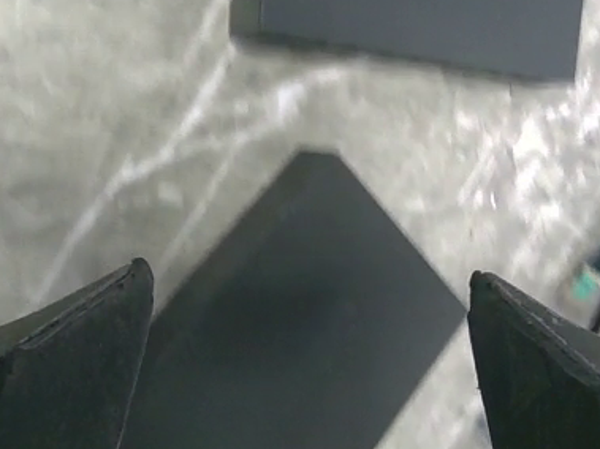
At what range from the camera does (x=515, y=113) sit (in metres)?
0.29

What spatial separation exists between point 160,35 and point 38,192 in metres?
0.06

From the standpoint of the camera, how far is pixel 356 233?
22.4 cm

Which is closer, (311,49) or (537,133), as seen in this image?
(311,49)

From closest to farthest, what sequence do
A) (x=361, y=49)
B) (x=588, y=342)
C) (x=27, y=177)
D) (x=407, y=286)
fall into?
1. (x=588, y=342)
2. (x=27, y=177)
3. (x=361, y=49)
4. (x=407, y=286)

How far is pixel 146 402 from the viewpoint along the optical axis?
19.3 centimetres

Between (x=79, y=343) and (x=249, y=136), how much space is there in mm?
127

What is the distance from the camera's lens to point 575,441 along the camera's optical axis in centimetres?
8.2

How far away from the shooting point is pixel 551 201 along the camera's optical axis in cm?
31.4

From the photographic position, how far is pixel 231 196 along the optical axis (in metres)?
0.23

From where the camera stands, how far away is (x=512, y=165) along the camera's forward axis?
295mm

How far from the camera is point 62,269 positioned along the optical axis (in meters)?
0.20

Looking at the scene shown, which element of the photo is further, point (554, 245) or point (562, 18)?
point (554, 245)

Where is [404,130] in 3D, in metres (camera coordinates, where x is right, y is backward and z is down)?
(0.044, -0.259, -0.040)

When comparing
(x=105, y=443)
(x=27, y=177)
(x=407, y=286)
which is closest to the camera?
(x=105, y=443)

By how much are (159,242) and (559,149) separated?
0.691 feet

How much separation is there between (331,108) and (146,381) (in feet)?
0.39

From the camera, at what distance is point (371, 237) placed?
0.23 m

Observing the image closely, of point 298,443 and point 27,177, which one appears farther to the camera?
point 298,443

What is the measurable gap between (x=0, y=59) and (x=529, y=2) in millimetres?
200

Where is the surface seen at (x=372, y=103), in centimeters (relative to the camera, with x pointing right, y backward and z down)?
(3.0, -24.9, -4.9)

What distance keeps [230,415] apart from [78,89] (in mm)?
115

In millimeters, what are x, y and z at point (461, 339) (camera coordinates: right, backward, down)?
(78, -295, 55)
